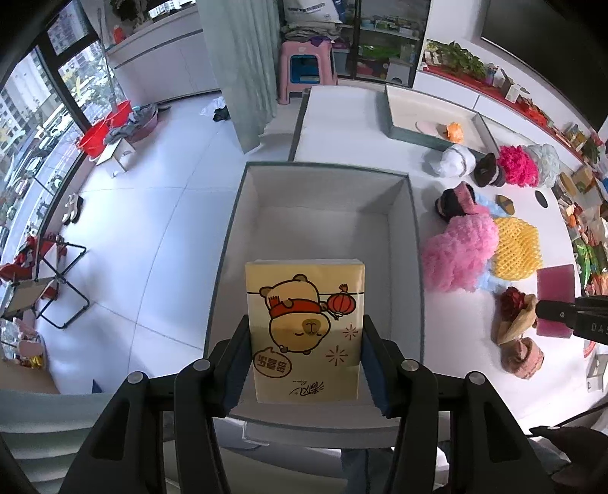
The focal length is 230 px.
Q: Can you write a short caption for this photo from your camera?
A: Gripper holding a cartoon bear pack
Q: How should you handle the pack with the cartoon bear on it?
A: Grip its sides gently, without crushing it
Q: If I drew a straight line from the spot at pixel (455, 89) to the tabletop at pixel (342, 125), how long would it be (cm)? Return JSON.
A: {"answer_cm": 165.1}
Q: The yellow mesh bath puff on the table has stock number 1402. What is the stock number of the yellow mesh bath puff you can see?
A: Its stock number is 1402.
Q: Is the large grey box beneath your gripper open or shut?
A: It is open at the top.
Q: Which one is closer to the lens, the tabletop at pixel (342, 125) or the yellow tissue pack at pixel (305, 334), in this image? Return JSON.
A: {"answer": "yellow tissue pack"}
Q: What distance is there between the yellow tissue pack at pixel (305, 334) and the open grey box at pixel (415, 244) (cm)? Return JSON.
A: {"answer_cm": 18.8}
